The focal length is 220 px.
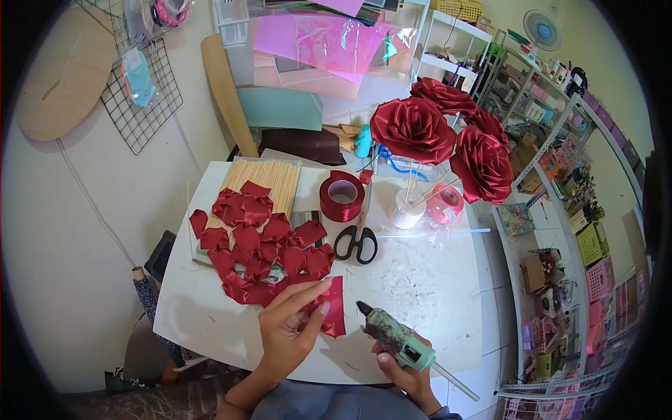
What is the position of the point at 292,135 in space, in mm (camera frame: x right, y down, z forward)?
(-257, -467, 1383)

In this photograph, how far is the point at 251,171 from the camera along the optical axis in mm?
412

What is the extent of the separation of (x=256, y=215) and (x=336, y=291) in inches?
8.18

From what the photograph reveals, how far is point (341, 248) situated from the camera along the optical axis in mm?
352

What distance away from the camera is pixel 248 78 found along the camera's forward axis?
94.6 centimetres

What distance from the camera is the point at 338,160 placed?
1.37m

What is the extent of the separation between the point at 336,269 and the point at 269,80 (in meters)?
1.02

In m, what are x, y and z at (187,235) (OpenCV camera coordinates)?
(-0.276, 0.058, 0.346)

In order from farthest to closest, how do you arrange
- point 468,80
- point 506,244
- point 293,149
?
point 293,149 → point 506,244 → point 468,80

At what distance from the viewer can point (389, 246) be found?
369 millimetres

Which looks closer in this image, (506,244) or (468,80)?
(468,80)

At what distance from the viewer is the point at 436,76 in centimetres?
101.2

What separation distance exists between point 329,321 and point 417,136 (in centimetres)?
21.9

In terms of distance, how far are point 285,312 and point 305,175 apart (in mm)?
303

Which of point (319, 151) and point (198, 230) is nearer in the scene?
point (198, 230)

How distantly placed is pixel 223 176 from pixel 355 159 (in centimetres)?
109.8

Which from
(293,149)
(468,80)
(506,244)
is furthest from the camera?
(293,149)

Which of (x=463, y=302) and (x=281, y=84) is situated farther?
(x=281, y=84)

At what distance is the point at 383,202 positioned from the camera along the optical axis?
0.41 meters

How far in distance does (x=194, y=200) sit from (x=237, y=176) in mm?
112

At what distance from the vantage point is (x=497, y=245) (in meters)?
1.02

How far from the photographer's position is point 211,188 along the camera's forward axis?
40.5 cm

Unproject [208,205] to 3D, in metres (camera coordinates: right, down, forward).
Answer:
(-0.244, 0.001, 0.381)
